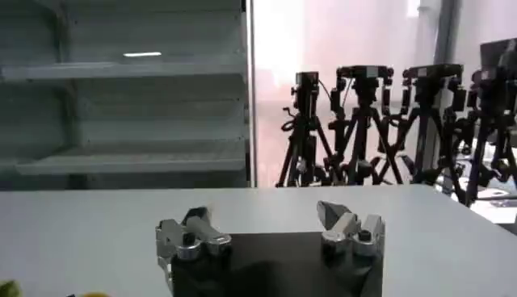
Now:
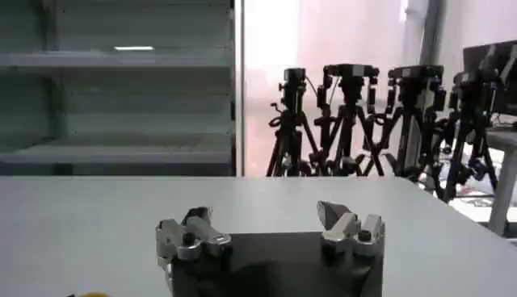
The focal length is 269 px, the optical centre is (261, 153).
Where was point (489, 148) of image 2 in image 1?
[513, 149]
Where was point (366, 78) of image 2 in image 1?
[380, 79]
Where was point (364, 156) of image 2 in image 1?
[380, 158]
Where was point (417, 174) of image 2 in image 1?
[434, 176]
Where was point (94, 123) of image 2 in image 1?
[106, 131]
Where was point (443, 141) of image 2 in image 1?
[462, 141]
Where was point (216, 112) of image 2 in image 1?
[227, 118]
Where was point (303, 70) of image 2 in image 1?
[316, 74]
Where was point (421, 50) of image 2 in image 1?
[436, 48]
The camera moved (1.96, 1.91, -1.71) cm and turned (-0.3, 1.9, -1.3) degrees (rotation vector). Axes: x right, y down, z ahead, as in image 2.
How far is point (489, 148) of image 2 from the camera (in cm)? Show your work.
In image 1: (513, 149)
Lens distortion: small
Corrected for the turn = (513, 149) rotated by (0.3, -1.9, 1.3) degrees = (497, 153)
Parallax in x = 497 − 489 = 8 px, too small to triangulate
Depth by eye ≈ 120.5 cm
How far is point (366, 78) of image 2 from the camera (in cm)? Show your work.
In image 1: (380, 79)
Lens distortion: small
Corrected for the turn = (380, 79) rotated by (0.3, -1.9, 1.3) degrees = (371, 81)
Parallax in x = 371 − 366 = 5 px, too small to triangulate
Depth by eye ≈ 127.0 cm
